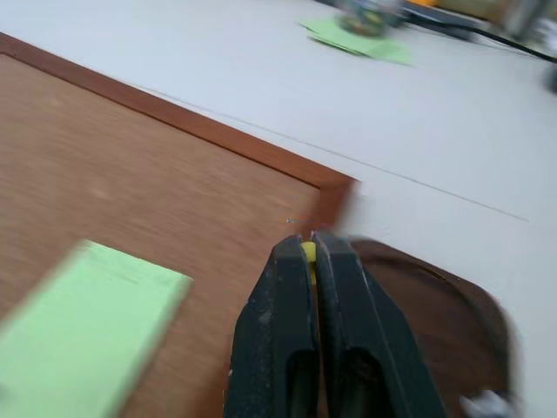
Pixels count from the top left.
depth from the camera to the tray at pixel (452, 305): 0.16 m.
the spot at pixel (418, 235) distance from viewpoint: 0.19 m.
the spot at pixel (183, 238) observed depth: 0.16 m.
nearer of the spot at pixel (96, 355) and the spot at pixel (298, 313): The spot at pixel (298, 313).
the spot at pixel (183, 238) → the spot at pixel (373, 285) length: 0.11 m.
